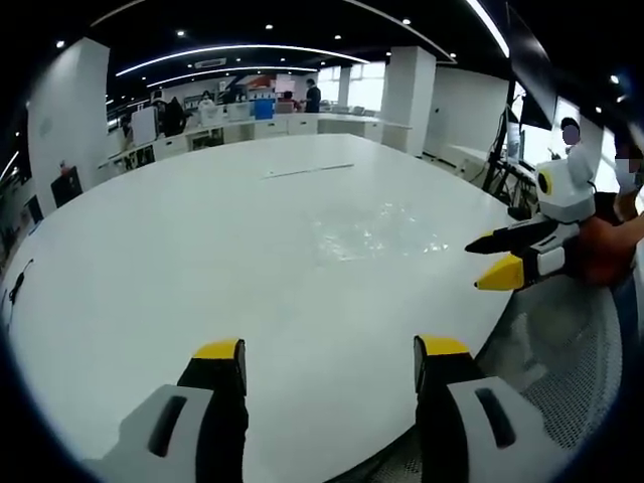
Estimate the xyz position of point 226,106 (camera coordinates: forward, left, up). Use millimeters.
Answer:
(1900, 1168, 1588)

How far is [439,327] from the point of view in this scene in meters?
0.219

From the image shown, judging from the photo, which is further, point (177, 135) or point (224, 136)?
point (224, 136)

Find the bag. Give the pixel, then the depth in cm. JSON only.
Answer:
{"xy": [377, 231], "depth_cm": 37.2}

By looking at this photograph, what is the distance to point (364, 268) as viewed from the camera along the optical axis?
0.970 ft

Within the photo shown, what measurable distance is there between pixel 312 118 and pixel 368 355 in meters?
2.781

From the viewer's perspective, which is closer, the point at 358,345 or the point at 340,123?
the point at 358,345

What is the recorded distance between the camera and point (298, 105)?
3904 mm

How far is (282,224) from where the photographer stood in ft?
1.206

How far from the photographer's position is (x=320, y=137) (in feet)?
3.583

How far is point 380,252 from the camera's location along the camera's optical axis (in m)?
0.327

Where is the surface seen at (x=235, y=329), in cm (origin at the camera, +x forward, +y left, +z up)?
(20.2, 9.9, -9.4)

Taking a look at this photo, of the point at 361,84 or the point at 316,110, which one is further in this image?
the point at 361,84

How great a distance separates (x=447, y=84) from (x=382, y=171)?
189.20 inches

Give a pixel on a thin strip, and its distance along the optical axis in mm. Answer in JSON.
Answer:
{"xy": [311, 170], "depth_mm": 606}

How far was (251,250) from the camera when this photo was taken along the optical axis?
308 millimetres

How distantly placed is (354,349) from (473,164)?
2.568m

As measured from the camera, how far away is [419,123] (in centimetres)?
356.5

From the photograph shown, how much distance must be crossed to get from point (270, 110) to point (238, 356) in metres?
2.664

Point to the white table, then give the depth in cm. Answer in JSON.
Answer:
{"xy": [182, 262], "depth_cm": 27.1}
